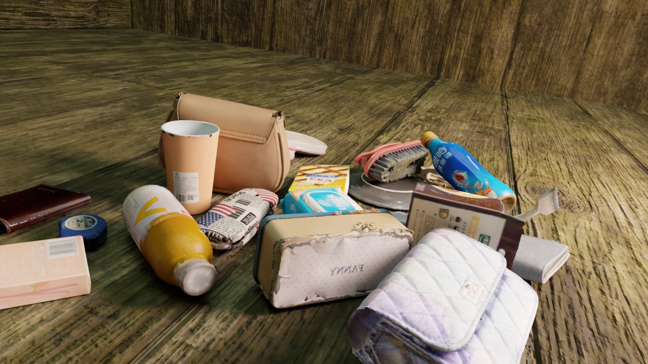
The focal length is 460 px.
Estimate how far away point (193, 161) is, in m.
0.62
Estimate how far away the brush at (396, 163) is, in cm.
83.1
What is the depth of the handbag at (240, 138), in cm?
74.1
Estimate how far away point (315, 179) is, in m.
0.75
